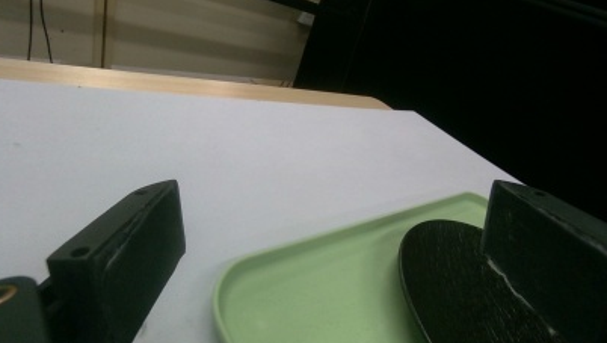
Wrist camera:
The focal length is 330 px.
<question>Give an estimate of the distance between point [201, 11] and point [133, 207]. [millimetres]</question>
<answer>1560</answer>
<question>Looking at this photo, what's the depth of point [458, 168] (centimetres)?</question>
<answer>51.1</answer>
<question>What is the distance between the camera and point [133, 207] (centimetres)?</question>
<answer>7.3</answer>
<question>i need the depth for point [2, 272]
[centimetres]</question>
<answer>14.9</answer>
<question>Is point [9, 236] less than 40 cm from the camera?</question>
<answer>Yes.</answer>
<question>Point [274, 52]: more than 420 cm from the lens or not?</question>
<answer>No.</answer>
